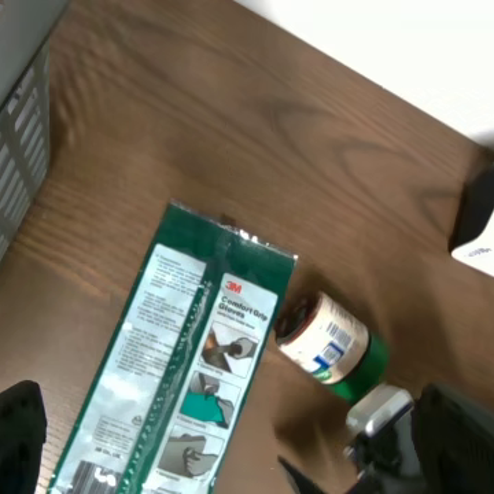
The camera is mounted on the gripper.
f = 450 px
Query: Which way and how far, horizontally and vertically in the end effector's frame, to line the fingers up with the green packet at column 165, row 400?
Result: It's 55 millimeters left and 222 millimeters down in the gripper's frame.
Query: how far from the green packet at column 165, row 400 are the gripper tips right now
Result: Looks like 320 millimeters.
